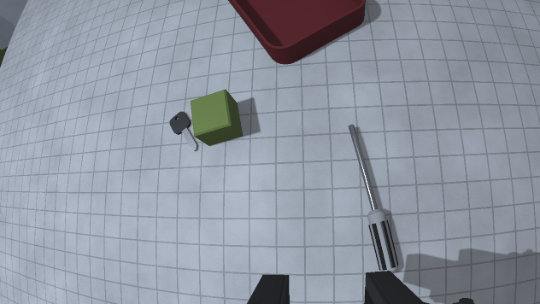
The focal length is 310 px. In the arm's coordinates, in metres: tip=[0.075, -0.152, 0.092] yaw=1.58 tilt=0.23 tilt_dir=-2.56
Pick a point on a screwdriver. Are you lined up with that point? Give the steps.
Screwdriver: at (376, 218)
Going straight down, the gripper lands at: (334, 262)
Offset right in the picture ~ 0.033 m
Offset up in the picture ~ 0.034 m
Picture right, in the arm's axes = (cos(yaw), sin(yaw)) = (cos(1.58), sin(1.58)) = (-0.009, 1.000)
Picture up, in the arm's axes = (-sin(yaw), cos(yaw)) = (-1.000, -0.009)
Move = offset right * picture right + offset up * picture up = 0.033 * (-0.009, 1.000) + 0.034 * (-1.000, -0.009) = (-0.034, 0.033) m
Target = tip + move = (0.075, -0.152) + (-0.034, 0.033) = (0.041, -0.119) m
Distance to move = sqrt((-0.034)**2 + 0.033**2) = 0.047 m
Lined up (within 0.02 m)? 0.047 >= 0.02, so no
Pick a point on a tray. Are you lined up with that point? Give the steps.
Tray: at (294, 5)
Going straight down, the gripper lands at: (334, 262)
Offset right in the picture ~ -0.030 m
Offset up in the picture ~ 0.248 m
Picture right, in the arm's axes = (cos(yaw), sin(yaw)) = (cos(1.58), sin(1.58)) = (-0.009, 1.000)
Picture up, in the arm's axes = (-sin(yaw), cos(yaw)) = (-1.000, -0.009)
Move = offset right * picture right + offset up * picture up = -0.030 * (-0.009, 1.000) + 0.248 * (-1.000, -0.009) = (-0.248, -0.032) m
Target = tip + move = (0.075, -0.152) + (-0.248, -0.032) = (-0.173, -0.184) m
Distance to move = sqrt((-0.248)**2 + (-0.032)**2) = 0.250 m
Lined up (within 0.02 m)? 0.250 >= 0.02, so no
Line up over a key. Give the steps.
Key: at (183, 127)
Going straight down, the gripper lands at: (334, 262)
Offset right in the picture ~ -0.137 m
Offset up in the picture ~ 0.120 m
Picture right, in the arm's axes = (cos(yaw), sin(yaw)) = (cos(1.58), sin(1.58)) = (-0.009, 1.000)
Picture up, in the arm's axes = (-sin(yaw), cos(yaw)) = (-1.000, -0.009)
Move = offset right * picture right + offset up * picture up = -0.137 * (-0.009, 1.000) + 0.120 * (-1.000, -0.009) = (-0.119, -0.138) m
Target = tip + move = (0.075, -0.152) + (-0.119, -0.138) = (-0.044, -0.290) m
Distance to move = sqrt((-0.119)**2 + (-0.138)**2) = 0.182 m
Already lined up (within 0.02 m)? 0.182 >= 0.02, so no
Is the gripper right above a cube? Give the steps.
Cube: at (216, 118)
Going straight down, the gripper lands at: (334, 262)
Offset right in the picture ~ -0.089 m
Offset up in the picture ~ 0.114 m
Picture right, in the arm's axes = (cos(yaw), sin(yaw)) = (cos(1.58), sin(1.58)) = (-0.009, 1.000)
Picture up, in the arm's axes = (-sin(yaw), cos(yaw)) = (-1.000, -0.009)
Move = offset right * picture right + offset up * picture up = -0.089 * (-0.009, 1.000) + 0.114 * (-1.000, -0.009) = (-0.113, -0.090) m
Target = tip + move = (0.075, -0.152) + (-0.113, -0.090) = (-0.038, -0.242) m
Distance to move = sqrt((-0.113)**2 + (-0.090)**2) = 0.144 m
Lined up (within 0.02 m)? 0.144 >= 0.02, so no
